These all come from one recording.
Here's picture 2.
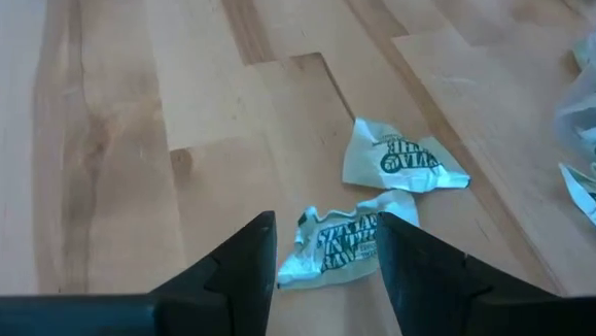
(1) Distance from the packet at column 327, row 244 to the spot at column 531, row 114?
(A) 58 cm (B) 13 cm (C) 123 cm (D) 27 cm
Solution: B
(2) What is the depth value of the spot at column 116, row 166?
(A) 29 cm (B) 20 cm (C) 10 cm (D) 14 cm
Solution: D
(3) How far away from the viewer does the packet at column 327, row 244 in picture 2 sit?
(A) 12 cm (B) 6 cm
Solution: A
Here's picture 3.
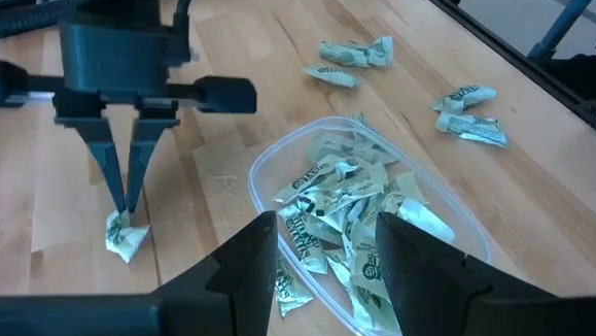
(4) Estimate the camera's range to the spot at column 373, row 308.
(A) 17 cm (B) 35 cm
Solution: A
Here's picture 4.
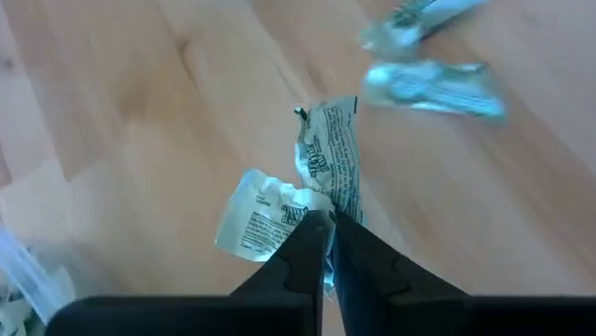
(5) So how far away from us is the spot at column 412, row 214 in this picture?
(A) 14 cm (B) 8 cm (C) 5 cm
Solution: A
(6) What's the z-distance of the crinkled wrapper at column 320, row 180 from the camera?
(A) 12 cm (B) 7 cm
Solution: A
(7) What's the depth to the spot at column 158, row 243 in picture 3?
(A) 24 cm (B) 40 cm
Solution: A
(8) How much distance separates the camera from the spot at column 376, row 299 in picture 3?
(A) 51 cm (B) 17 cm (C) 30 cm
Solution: B
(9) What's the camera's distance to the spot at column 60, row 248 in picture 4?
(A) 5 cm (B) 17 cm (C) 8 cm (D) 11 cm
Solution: B
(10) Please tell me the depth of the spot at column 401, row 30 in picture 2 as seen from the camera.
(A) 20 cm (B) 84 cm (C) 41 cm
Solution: A
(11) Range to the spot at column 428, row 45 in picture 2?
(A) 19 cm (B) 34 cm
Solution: A
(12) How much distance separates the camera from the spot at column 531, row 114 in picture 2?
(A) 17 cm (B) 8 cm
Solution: A
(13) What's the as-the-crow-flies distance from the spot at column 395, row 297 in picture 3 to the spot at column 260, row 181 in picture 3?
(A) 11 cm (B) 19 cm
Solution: B
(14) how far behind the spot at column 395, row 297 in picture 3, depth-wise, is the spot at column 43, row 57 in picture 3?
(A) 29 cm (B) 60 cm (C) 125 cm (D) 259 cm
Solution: A
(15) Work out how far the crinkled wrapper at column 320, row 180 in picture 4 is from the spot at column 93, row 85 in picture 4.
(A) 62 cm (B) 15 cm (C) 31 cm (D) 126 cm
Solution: B
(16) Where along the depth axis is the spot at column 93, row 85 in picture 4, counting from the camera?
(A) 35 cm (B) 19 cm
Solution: B
